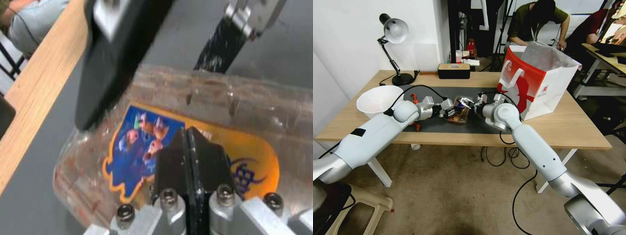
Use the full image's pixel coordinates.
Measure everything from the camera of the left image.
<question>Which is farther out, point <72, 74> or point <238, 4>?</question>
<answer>Point <72, 74>.</answer>
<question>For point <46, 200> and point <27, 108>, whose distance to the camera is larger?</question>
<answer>Point <27, 108>.</answer>
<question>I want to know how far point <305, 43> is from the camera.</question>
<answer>16.1 centimetres.</answer>
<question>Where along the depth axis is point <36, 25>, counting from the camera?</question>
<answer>124.7 centimetres.</answer>
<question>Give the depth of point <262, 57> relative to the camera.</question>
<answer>17.6 centimetres.</answer>
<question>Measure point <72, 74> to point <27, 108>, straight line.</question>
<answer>10.0 centimetres.</answer>
